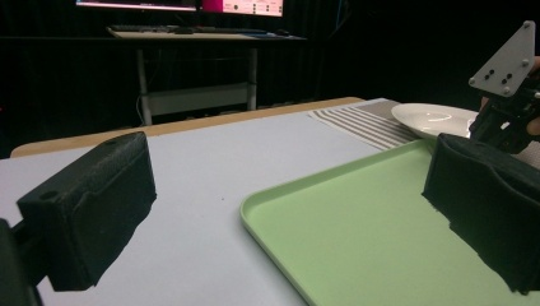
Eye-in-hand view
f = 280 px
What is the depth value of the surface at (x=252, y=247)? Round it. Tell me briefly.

Somewhere near 10 inches.

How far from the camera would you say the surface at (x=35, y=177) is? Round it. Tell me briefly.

It's about 13 inches away.

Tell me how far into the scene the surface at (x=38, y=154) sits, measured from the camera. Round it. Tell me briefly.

It's about 15 inches away.

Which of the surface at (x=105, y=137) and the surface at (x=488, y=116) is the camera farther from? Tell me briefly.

The surface at (x=105, y=137) is the more distant one.

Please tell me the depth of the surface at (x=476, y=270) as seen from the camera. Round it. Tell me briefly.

Roughly 9 inches from the viewpoint.

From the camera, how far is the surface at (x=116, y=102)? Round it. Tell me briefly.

Maybe 64 inches.

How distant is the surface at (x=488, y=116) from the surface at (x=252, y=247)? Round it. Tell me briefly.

Close to 14 inches.

